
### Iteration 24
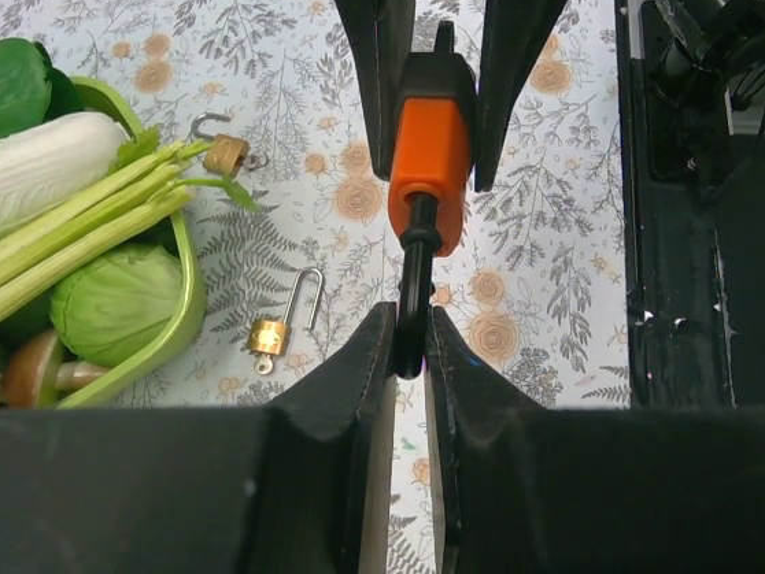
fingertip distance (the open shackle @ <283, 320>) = 32.3 centimetres
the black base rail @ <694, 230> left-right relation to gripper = right

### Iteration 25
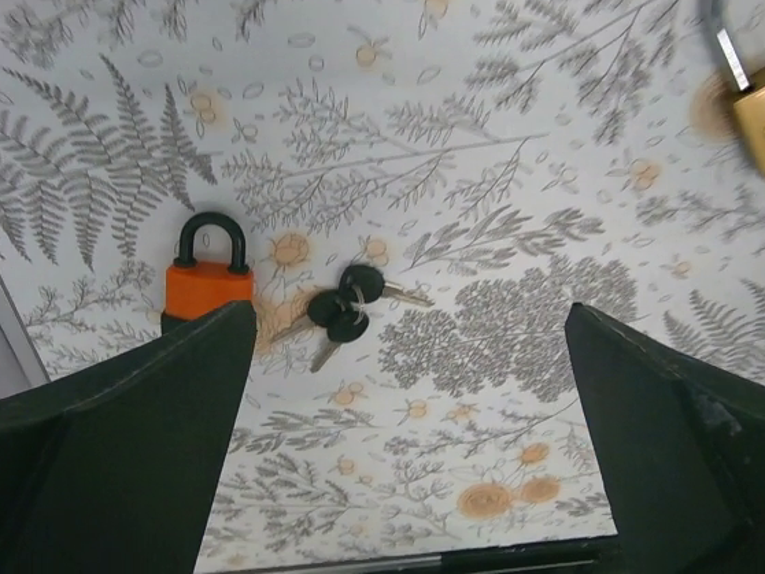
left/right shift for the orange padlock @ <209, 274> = 10.2 centimetres left
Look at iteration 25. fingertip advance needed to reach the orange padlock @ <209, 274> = 7.9 centimetres
